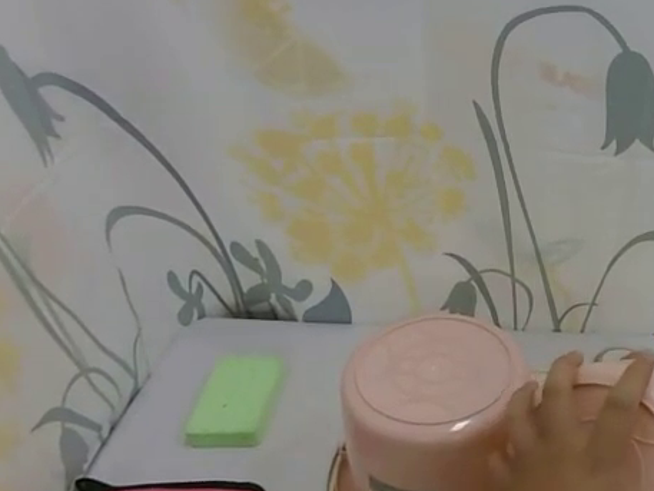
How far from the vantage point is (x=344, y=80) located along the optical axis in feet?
2.059

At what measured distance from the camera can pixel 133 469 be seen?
2.372ft

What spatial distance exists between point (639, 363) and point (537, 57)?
306 millimetres

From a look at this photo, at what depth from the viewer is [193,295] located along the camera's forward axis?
884 mm

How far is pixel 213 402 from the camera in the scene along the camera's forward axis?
751 millimetres

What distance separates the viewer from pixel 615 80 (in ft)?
1.826

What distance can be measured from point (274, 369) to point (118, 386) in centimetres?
14.1

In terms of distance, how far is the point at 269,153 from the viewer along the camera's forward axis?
69.8cm

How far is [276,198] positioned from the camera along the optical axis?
733 millimetres

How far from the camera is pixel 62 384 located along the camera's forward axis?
667 millimetres

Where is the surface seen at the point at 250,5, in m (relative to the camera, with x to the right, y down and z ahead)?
(-0.060, -0.218, 0.601)

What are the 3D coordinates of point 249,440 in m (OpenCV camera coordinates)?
(-0.069, 0.208, 0.726)

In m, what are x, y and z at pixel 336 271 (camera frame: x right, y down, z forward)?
(0.012, 0.031, 0.790)

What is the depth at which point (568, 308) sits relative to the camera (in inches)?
29.76
